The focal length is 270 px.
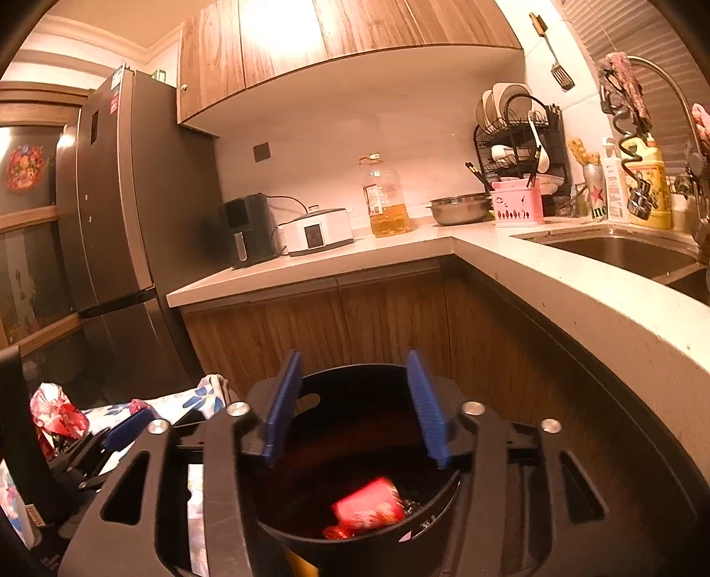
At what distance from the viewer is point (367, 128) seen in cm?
113.2

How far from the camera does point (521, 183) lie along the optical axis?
606 mm

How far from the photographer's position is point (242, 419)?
7.6 centimetres

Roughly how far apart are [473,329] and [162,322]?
1.004m

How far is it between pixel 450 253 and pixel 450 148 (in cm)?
74.6

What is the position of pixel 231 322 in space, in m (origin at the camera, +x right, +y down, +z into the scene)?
(-0.404, 0.108, 0.845)

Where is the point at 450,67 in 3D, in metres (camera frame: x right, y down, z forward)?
(0.436, -1.003, 0.873)

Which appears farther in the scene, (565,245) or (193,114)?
(193,114)

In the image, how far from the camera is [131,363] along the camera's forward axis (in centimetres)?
81.6

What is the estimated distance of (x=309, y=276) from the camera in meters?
0.757

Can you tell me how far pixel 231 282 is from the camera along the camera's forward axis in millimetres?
792

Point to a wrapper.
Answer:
[371, 511]

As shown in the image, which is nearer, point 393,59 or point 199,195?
point 393,59

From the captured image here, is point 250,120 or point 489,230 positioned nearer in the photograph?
point 489,230

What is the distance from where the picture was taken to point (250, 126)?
3.849 feet

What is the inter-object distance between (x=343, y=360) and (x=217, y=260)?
2.612 feet

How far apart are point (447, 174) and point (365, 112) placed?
48.9 cm

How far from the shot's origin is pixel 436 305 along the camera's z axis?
75.2 cm

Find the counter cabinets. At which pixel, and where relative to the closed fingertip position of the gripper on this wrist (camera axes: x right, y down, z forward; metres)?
(355,311), offset (0.005, 0.023, 0.654)
